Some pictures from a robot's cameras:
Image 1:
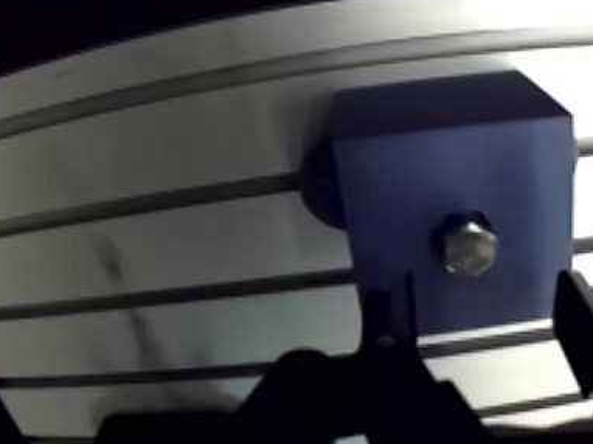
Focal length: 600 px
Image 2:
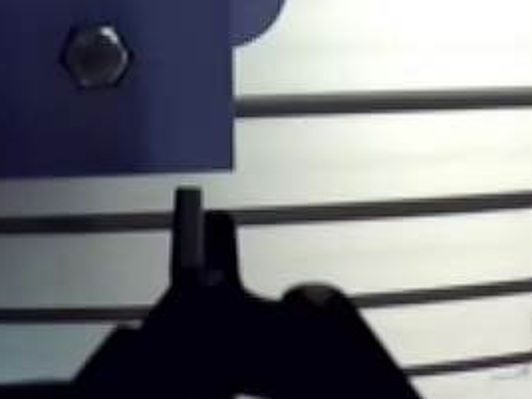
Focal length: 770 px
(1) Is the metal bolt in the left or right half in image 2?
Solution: left
